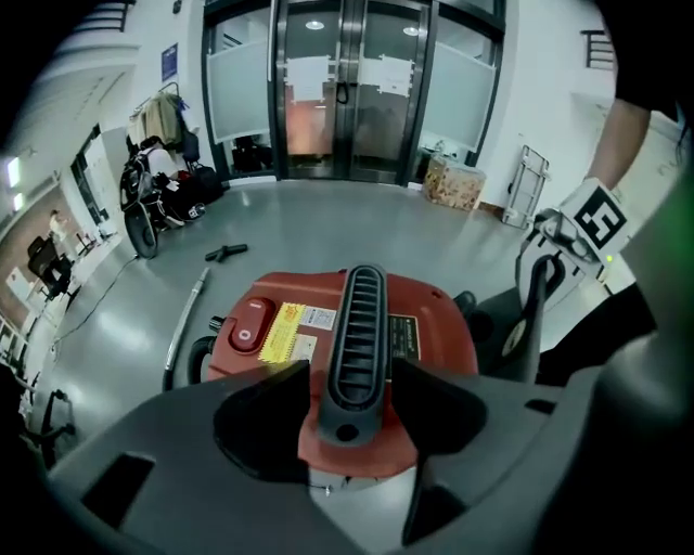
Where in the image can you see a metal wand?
(183, 324)

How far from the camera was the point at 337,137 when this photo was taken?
1.578 meters

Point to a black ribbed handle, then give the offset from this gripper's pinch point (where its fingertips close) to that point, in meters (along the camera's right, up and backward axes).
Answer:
(352, 336), offset (-0.006, 0.019, 0.018)

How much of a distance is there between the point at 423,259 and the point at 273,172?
6.968 ft

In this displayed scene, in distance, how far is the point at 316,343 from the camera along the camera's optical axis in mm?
132

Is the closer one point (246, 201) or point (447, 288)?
point (447, 288)

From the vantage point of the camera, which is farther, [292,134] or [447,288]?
[292,134]

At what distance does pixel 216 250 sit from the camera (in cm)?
79.6

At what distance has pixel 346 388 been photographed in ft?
0.252

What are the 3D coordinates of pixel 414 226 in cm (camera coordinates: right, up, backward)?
(50.6, 41.1, -120.8)

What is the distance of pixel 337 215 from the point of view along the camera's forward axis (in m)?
1.228

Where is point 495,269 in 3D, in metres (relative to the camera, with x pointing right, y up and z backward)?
(1.016, 0.062, -0.932)

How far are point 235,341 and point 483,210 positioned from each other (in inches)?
107.54

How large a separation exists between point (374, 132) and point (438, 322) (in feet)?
7.366

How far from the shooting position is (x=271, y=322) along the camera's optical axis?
0.143 metres

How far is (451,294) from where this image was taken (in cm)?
75.3

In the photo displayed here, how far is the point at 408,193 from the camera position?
1.797 m

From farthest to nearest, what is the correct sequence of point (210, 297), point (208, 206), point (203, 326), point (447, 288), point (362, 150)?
1. point (362, 150)
2. point (208, 206)
3. point (447, 288)
4. point (210, 297)
5. point (203, 326)

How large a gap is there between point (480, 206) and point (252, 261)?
262.0 centimetres
